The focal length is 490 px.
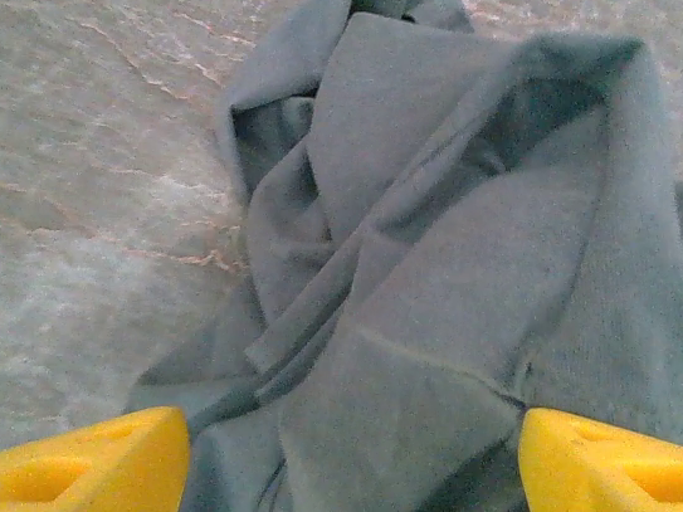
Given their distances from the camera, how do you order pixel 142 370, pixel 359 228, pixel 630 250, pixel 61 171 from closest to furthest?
pixel 630 250
pixel 359 228
pixel 142 370
pixel 61 171

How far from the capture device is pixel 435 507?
0.327 ft

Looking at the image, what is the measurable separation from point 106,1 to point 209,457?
0.236 m

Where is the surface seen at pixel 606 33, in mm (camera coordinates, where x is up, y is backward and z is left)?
(133, -285, -159)

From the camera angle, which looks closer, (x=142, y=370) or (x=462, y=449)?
(x=462, y=449)

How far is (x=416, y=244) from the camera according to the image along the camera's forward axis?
125 mm

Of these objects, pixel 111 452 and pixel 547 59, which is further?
pixel 547 59

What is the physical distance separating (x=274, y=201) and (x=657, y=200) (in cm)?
13.3

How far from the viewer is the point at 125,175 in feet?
0.765

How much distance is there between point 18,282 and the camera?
0.708 feet

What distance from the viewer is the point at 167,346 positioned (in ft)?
0.704

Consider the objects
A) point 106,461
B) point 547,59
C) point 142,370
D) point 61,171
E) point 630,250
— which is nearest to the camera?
point 106,461

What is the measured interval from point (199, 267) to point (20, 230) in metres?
0.081

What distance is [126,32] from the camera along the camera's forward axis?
0.835 ft

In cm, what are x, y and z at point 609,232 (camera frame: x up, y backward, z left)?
(0.5, -9.9, -5.5)

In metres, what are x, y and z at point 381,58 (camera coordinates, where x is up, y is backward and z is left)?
(0.083, -0.203, -0.017)

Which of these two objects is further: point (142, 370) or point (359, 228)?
point (142, 370)

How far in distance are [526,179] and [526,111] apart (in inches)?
1.45

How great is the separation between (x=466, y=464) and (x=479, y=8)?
268 mm

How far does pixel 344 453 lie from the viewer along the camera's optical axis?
0.348ft

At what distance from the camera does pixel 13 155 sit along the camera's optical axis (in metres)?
0.231

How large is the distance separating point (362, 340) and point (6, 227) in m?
0.195

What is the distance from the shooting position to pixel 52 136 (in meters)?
0.235
